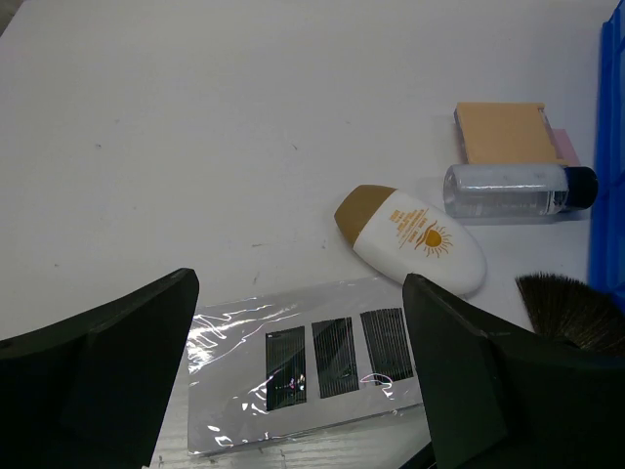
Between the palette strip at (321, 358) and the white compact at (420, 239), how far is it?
0.091 metres
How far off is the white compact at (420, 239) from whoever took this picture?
0.231 metres
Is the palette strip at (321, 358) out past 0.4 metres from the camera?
no
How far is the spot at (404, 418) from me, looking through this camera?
0.199 metres
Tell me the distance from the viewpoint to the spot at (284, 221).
0.273 metres
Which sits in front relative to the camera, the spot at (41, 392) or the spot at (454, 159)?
the spot at (41, 392)
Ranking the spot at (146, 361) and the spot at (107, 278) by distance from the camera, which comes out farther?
the spot at (107, 278)
